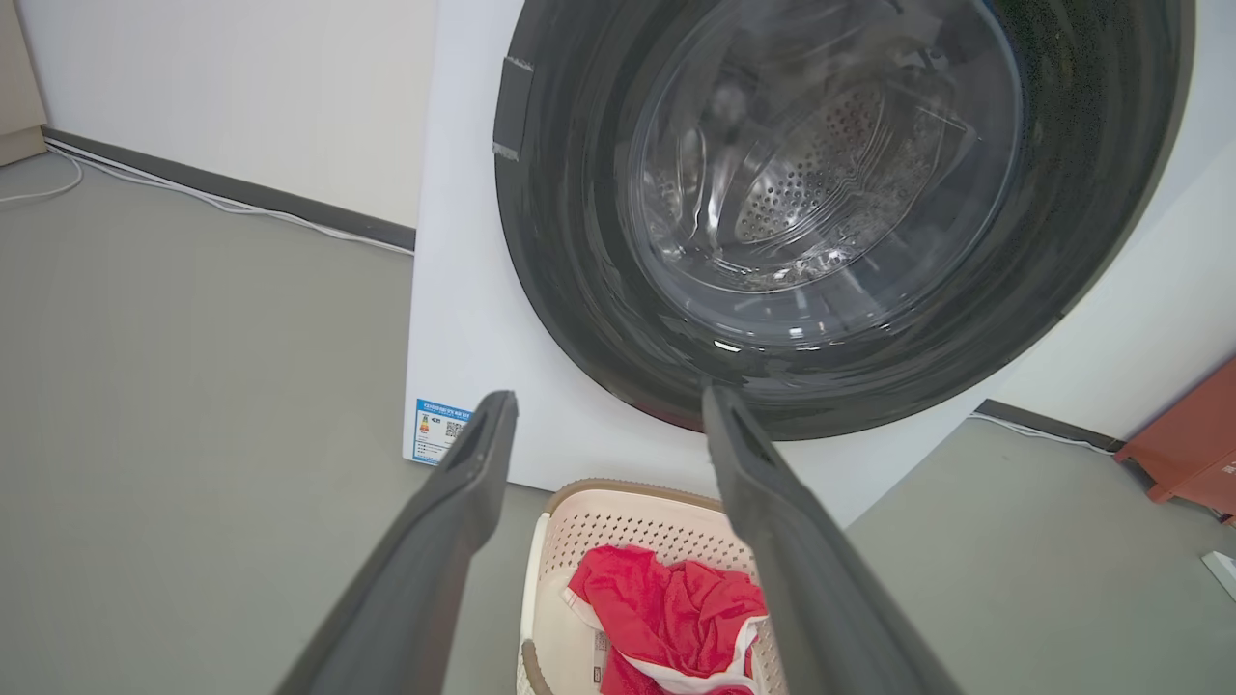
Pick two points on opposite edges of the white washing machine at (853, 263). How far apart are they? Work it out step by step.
Actual span ≈ 59.2 cm
Opposite edges: (416, 263), (1109, 263)
Span in pixels = 1109 - 416 = 693 px
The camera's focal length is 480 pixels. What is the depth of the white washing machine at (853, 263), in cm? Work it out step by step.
Distance from the camera = focal length * actual span / span in pixels = 480 * 59.2 / 693 = 41.0 cm
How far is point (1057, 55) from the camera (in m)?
0.32
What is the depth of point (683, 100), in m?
0.36
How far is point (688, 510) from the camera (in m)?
0.58
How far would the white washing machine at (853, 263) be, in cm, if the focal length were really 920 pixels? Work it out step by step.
Distance from the camera = focal length * actual span / span in pixels = 920 * 59.2 / 693 = 78.6 cm
